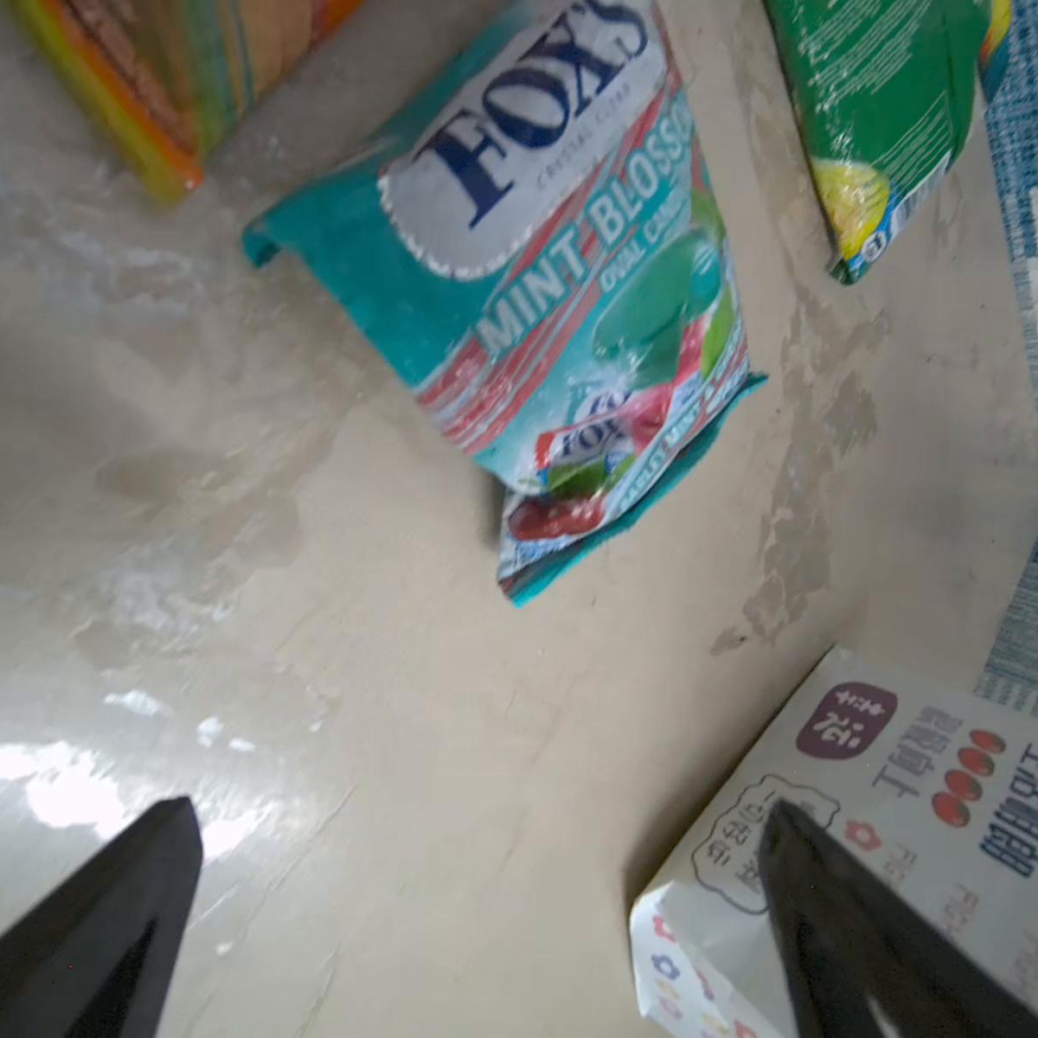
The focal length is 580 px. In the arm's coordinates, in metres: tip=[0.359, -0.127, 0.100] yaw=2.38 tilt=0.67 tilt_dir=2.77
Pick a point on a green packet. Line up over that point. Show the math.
Green packet: pixel (886, 62)
Going straight down, the gripper lands at: (290, 641)
Offset right in the picture ≈ 0.228 m
Offset up in the picture ≈ 0.173 m
Picture right, in the arm's axes = (cos(yaw), sin(yaw)) = (cos(2.38), sin(2.38)) = (-0.724, 0.690)
Picture up, in the arm's axes = (-sin(yaw), cos(yaw)) = (-0.690, -0.724)
Move = offset right · picture right + offset up · picture up = 0.228 · (-0.724, 0.690) + 0.173 · (-0.690, -0.724) = (-0.284, 0.032) m
Goal = tip + move = (0.359, -0.127) + (-0.284, 0.032) = (0.075, -0.095) m
Distance to move = √((-0.284)² + 0.032²) = 0.286 m
Lined up before moving (within 0.02 m)? 0.286 ≥ 0.02, so no
